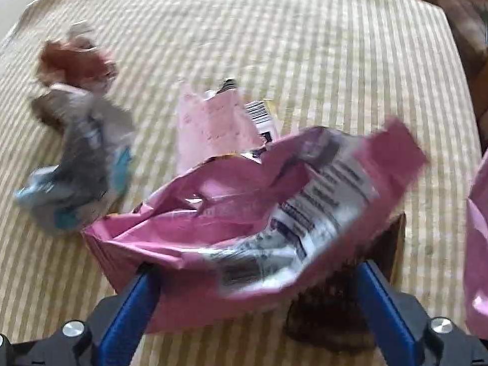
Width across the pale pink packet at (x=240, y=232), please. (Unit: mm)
61 mm

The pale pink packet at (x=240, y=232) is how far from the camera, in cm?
Roughly 11.9 cm.

